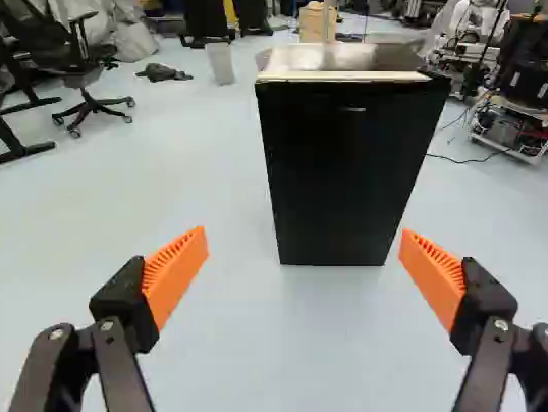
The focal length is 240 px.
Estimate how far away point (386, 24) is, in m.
5.661
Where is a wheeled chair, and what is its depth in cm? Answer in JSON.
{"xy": [83, 62], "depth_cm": 153.2}
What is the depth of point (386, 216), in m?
0.842
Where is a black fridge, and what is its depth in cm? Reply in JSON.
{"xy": [342, 170], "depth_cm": 71.7}
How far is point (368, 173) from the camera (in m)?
0.722
